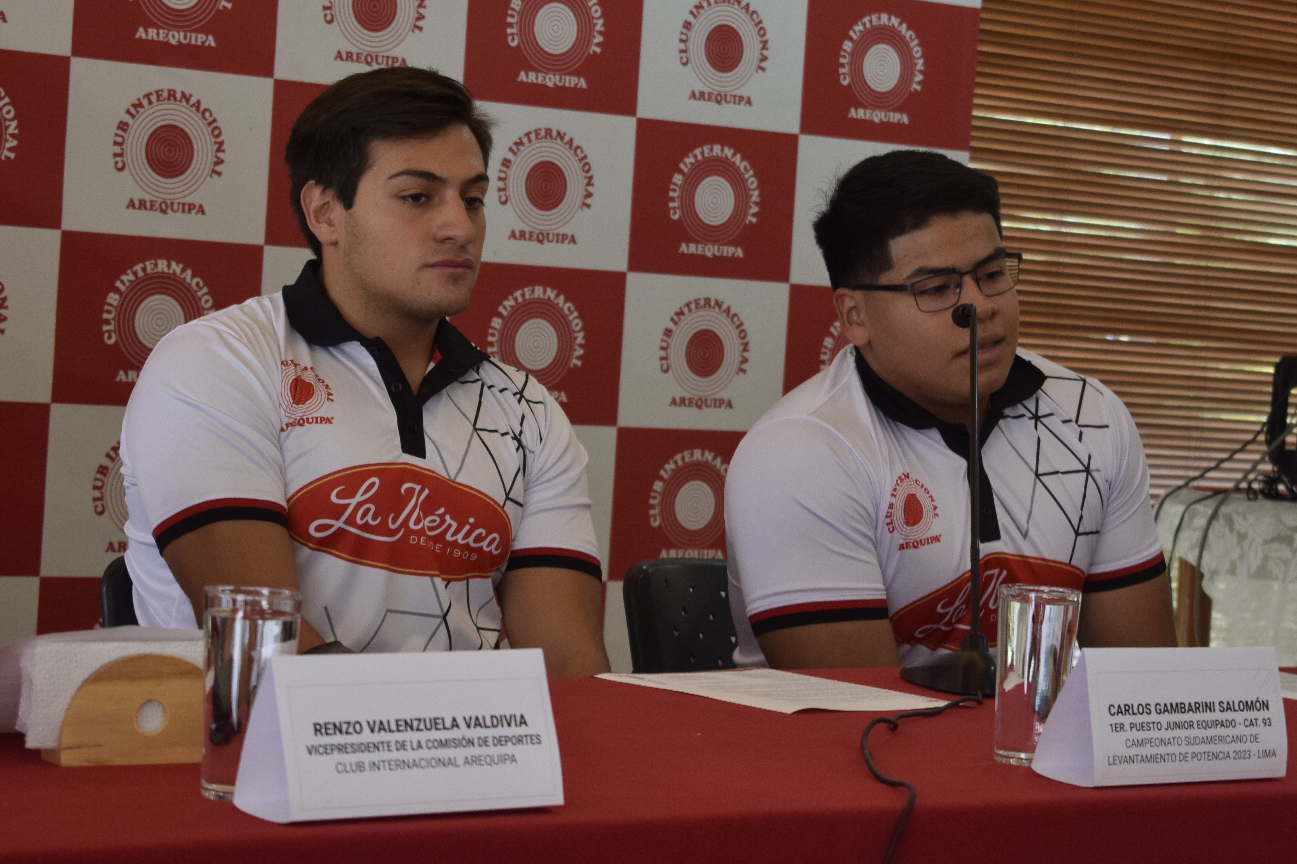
### Who's farther from the camera here, the drinking glass with water located at (x=238, y=668) or the microphone stand located at (x=974, y=646)?
a) the microphone stand
b) the drinking glass with water
a) the microphone stand

### Check whether the distance from the camera to the young man wearing eyeglasses located at (x=908, y=443) exceeds 400 centimetres.
a) Yes
b) No
b) No

### camera to the white name plate located at (x=398, y=735) distance pls
a) 109 centimetres
b) 55 centimetres
a) 109 centimetres

### I'd like to know the distance between the wooden napkin holder located at (x=134, y=715) and the white name plate located at (x=398, y=735).
a) 9 centimetres
b) 87 centimetres
c) 19 centimetres
d) 41 centimetres
c) 19 centimetres

